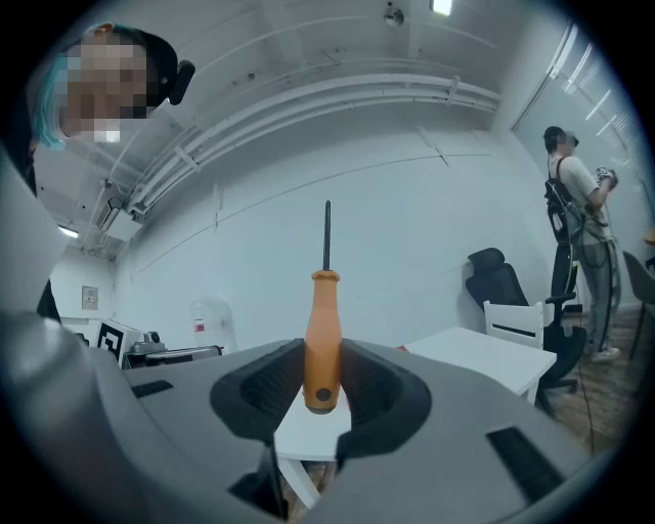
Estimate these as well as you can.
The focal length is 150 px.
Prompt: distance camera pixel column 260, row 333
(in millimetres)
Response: About 1162mm.

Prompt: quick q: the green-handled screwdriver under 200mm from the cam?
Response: I can't answer that: there isn't a green-handled screwdriver in the photo.

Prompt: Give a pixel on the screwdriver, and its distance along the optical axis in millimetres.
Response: column 321, row 328, 98mm

